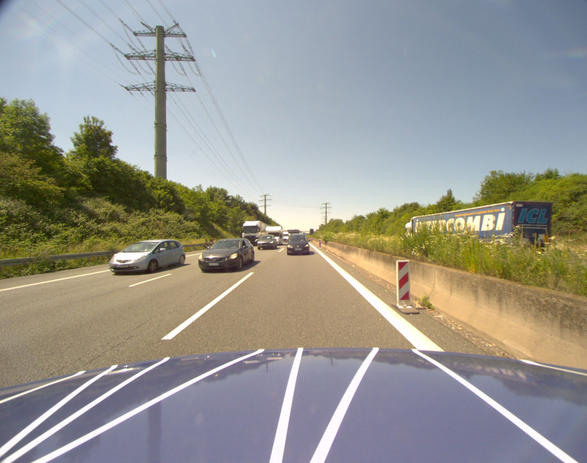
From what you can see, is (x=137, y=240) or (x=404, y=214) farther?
(x=404, y=214)

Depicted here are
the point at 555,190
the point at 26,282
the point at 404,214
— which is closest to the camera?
the point at 26,282

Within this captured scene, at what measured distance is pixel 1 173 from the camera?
15.9 metres

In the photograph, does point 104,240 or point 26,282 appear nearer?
point 26,282

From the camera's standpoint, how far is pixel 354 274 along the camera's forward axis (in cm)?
890

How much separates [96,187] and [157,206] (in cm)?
702

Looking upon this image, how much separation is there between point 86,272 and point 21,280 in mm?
2064

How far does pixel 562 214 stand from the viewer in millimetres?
12584

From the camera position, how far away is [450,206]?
39297 millimetres

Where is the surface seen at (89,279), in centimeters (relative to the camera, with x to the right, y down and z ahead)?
(-854, 203, 960)

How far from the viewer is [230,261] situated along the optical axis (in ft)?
32.0

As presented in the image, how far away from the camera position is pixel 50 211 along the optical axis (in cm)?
1735

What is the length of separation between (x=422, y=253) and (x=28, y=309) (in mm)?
10258

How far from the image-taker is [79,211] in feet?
69.5

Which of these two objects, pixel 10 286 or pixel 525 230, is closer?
pixel 10 286

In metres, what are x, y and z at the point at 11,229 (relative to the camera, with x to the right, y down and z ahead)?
(-16.56, -0.08, 13.68)

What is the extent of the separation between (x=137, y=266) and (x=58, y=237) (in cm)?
1024

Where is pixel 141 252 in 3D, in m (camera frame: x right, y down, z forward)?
(-7.83, 1.11, 11.72)

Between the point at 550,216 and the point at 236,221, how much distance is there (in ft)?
195

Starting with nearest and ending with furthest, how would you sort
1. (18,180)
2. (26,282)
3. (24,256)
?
(26,282) → (24,256) → (18,180)

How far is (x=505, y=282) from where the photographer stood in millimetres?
3136

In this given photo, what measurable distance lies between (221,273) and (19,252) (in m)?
11.7

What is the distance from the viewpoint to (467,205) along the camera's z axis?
3821 cm
